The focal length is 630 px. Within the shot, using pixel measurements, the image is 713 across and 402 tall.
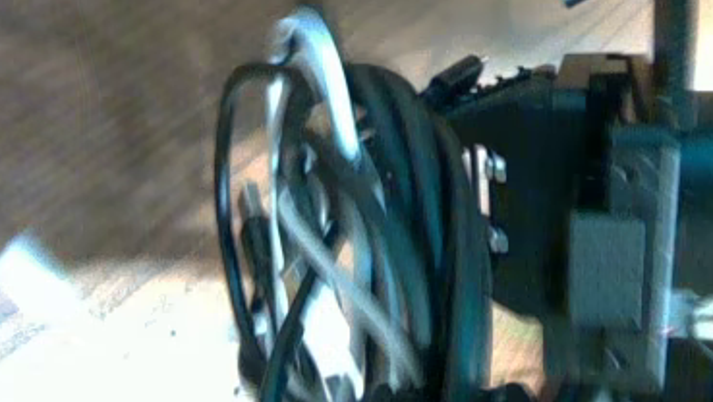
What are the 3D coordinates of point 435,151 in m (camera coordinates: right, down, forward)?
(0.014, -0.009, 0.110)

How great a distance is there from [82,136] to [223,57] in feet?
0.192

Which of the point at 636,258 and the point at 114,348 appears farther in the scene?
the point at 114,348

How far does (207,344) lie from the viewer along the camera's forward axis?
0.235 metres

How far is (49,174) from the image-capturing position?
0.208m

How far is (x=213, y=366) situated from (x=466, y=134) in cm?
13.9

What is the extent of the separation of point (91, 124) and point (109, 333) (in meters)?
0.068

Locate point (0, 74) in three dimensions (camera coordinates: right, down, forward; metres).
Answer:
(-0.104, -0.037, 0.202)

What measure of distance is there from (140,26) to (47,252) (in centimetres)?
8.1

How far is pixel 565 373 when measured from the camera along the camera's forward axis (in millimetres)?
133

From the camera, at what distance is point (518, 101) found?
0.465 ft

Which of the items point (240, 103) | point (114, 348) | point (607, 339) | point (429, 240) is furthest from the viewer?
point (240, 103)

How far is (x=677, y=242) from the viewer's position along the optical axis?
0.133 meters

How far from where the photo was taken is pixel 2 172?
0.201 m

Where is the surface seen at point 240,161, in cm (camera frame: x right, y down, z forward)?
(-4.2, -1.5, 24.5)

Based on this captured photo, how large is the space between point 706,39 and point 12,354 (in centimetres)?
56.2

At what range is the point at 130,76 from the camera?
0.737 feet

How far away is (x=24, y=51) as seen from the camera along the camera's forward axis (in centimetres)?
20.6

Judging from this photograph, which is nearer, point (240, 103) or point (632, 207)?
point (632, 207)

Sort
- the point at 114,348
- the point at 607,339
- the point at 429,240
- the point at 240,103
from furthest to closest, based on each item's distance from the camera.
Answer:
1. the point at 240,103
2. the point at 114,348
3. the point at 607,339
4. the point at 429,240

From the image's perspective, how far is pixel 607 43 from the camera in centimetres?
41.8

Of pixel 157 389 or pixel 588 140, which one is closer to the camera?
pixel 588 140

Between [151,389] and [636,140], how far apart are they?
179 millimetres
